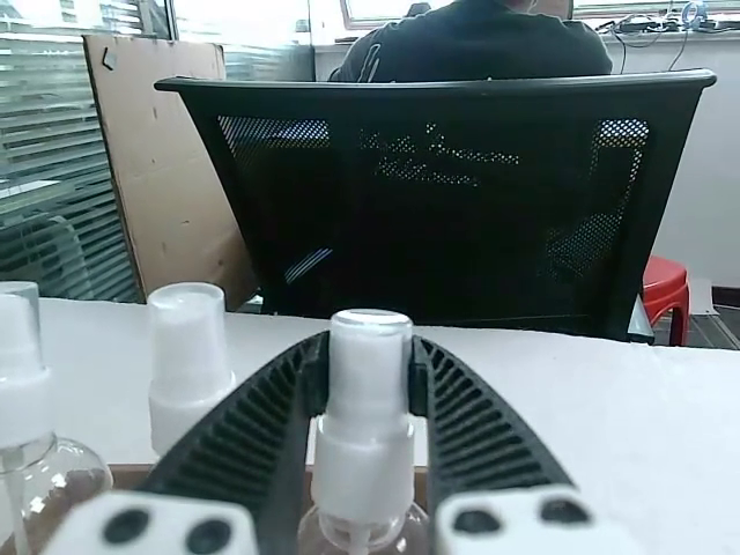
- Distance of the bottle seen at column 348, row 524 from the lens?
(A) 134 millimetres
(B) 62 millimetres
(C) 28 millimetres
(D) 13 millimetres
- A
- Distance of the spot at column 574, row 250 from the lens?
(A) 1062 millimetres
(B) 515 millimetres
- B
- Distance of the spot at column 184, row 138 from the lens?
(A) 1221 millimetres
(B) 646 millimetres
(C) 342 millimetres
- A
